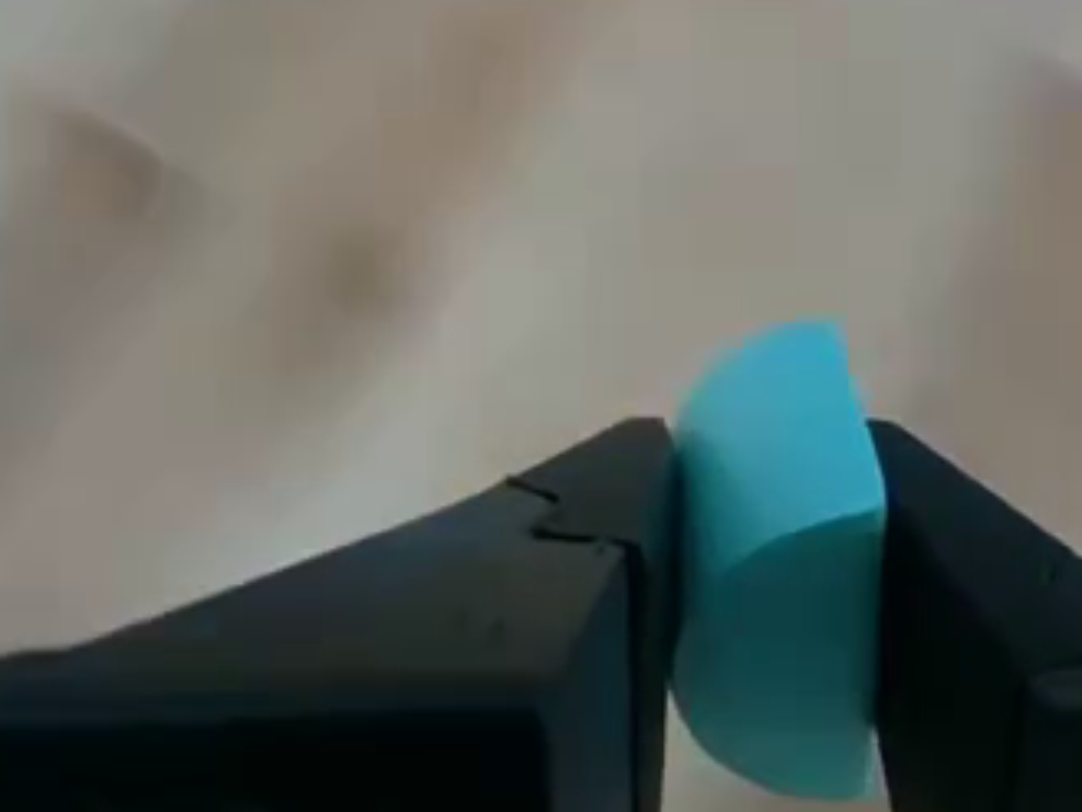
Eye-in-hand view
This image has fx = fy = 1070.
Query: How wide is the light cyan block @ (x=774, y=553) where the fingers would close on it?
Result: 0.016 metres.
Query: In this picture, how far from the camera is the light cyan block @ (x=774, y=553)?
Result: 0.087 metres.
